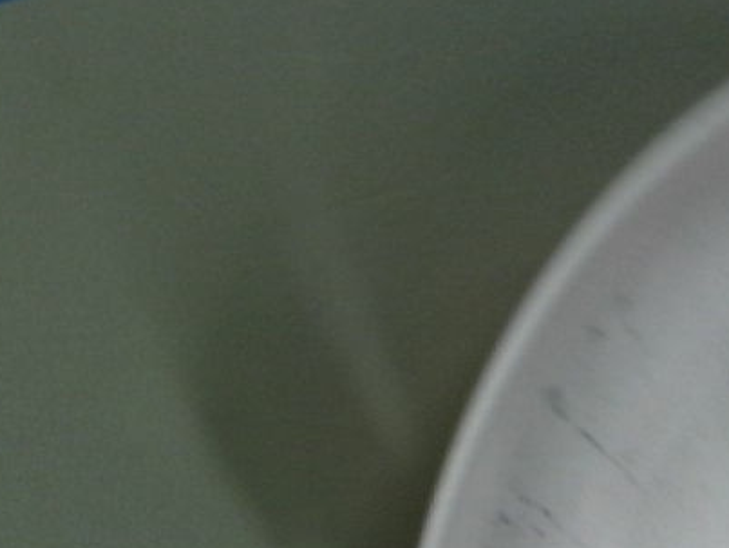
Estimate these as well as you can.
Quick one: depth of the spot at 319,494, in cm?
15.8 cm

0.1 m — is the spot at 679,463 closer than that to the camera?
No

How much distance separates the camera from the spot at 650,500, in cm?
16.3 cm

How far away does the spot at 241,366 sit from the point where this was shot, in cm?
15.5 cm

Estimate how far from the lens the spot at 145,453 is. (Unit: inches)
6.0 in

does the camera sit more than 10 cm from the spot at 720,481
Yes

